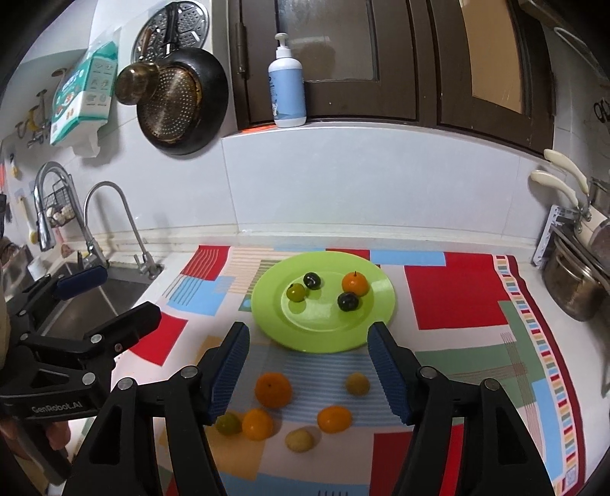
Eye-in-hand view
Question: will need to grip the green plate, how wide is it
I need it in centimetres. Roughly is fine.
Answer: 22 cm.

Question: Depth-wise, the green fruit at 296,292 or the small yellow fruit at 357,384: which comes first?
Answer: The small yellow fruit.

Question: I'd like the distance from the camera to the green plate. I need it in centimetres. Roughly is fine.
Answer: 33 cm.

